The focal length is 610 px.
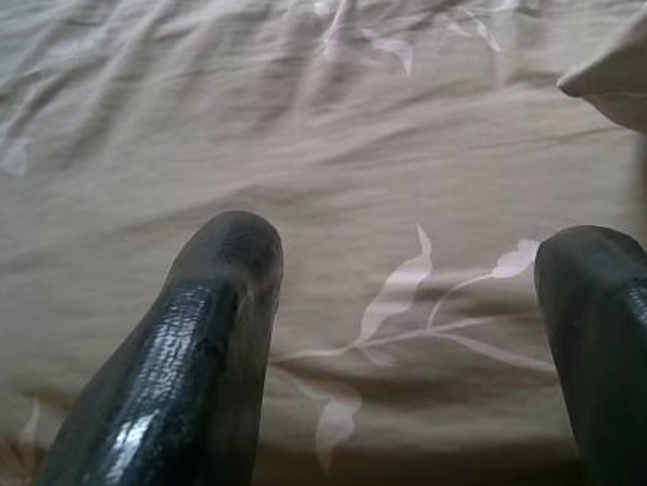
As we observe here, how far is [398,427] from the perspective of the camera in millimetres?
311

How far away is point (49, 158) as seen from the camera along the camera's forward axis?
41.8cm

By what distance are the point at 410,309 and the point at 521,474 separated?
107 millimetres

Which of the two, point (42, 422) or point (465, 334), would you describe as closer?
point (465, 334)

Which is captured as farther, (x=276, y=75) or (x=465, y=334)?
(x=276, y=75)

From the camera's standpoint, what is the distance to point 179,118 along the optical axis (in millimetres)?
403

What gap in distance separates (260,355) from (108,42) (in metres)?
0.427

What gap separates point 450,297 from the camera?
12.19 inches

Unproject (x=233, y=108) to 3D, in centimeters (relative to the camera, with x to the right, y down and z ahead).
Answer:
(-5.8, -8.9, 39.5)

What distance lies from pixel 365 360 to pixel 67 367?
0.173 metres

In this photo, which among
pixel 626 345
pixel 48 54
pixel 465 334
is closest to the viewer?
pixel 626 345

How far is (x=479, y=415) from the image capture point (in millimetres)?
303

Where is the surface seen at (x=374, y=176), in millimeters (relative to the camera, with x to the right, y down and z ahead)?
(31, -39, 350)

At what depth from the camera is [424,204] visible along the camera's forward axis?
1.095 ft

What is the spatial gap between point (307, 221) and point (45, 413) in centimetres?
18.4

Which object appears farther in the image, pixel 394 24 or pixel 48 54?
pixel 48 54

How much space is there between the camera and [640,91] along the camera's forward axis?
0.894 feet

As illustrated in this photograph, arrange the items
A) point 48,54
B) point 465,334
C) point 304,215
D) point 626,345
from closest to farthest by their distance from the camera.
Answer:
1. point 626,345
2. point 465,334
3. point 304,215
4. point 48,54

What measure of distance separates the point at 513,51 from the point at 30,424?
0.361m

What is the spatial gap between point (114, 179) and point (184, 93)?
0.245 ft

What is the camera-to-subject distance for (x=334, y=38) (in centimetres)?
39.7

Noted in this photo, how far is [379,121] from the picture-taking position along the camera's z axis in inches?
14.33

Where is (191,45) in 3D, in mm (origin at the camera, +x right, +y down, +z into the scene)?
(-93, -141, 428)
